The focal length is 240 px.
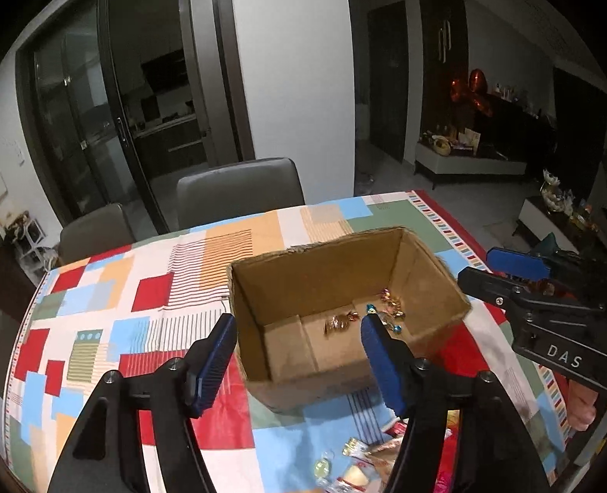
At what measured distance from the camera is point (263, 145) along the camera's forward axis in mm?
1231

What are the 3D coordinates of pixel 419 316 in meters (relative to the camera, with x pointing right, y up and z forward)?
(0.165, -0.097, 0.298)

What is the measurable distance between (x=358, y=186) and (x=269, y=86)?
101.1 centimetres

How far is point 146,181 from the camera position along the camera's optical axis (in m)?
1.257

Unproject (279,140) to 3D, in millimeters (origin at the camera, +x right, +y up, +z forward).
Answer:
(-129, 592, 1236)

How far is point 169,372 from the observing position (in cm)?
6.6

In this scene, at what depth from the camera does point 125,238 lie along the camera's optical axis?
23.44 inches

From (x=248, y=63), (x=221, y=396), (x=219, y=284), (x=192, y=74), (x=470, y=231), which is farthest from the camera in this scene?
(x=470, y=231)

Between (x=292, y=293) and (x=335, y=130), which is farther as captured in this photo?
(x=335, y=130)

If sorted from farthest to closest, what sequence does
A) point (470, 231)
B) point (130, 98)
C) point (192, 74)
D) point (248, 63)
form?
point (130, 98) > point (470, 231) > point (192, 74) > point (248, 63)

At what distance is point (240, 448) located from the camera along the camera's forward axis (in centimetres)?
22.0

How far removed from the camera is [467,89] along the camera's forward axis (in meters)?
1.644

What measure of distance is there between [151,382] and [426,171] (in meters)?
2.757

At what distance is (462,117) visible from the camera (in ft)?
6.253

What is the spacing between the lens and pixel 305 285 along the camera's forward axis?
0.318 m

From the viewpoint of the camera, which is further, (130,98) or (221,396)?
(130,98)

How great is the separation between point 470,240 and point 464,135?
233.6 cm

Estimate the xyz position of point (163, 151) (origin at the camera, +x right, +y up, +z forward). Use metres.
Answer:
(-1.931, 1.344, 2.695)

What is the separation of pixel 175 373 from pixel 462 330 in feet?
1.379

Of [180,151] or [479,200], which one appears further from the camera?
[180,151]

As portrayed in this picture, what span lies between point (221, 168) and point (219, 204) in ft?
0.350

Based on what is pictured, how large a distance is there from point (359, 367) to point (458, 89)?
9.011 ft

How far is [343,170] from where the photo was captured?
4.733ft
